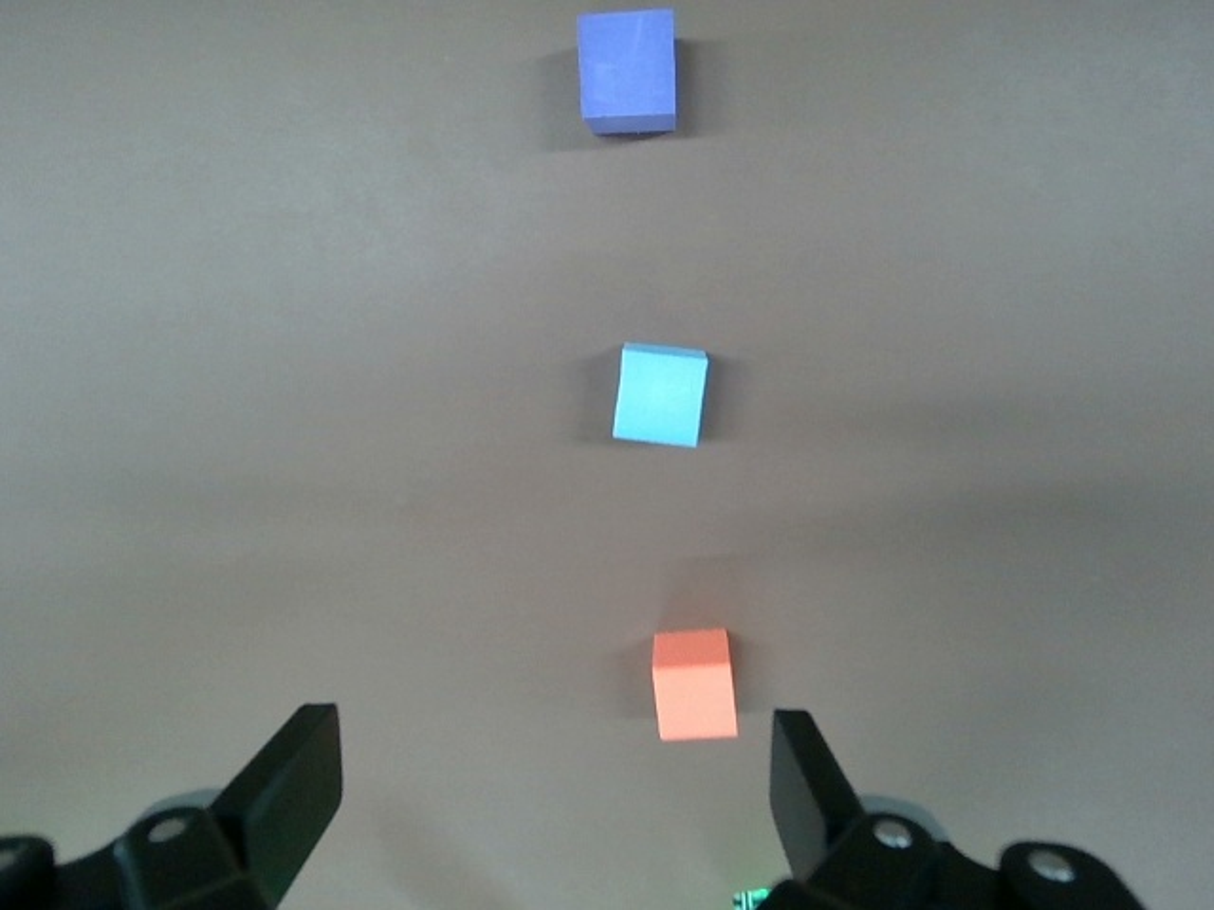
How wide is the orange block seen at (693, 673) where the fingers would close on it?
about 6 centimetres
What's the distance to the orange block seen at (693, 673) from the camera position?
about 57 centimetres
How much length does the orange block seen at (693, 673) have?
about 8 centimetres
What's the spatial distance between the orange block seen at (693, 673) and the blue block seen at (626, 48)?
about 44 centimetres
